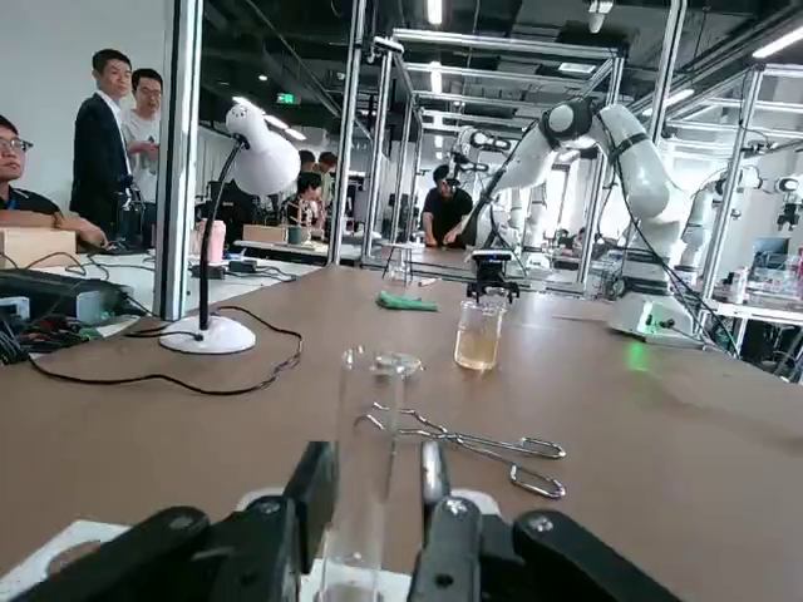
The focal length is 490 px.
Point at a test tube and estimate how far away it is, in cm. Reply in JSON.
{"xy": [372, 376], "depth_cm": 14.0}
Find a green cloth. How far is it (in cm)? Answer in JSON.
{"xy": [392, 301], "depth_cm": 123.9}
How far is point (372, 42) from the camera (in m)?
1.807
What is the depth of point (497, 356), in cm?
87.8
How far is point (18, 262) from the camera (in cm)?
117.5
